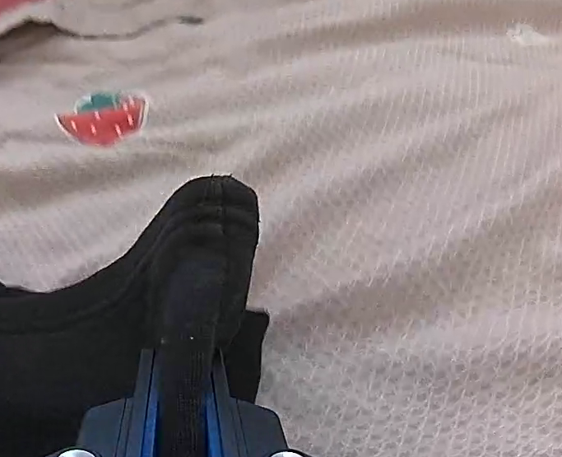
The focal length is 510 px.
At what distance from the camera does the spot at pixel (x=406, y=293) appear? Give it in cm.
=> About 18 cm.
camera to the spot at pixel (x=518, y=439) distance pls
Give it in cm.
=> About 13 cm.
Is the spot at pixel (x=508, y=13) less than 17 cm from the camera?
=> No.
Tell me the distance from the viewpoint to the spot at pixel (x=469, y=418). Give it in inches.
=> About 6 in.
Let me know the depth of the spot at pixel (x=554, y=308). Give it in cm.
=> About 16 cm.
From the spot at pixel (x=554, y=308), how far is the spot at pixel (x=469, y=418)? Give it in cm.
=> About 5 cm.
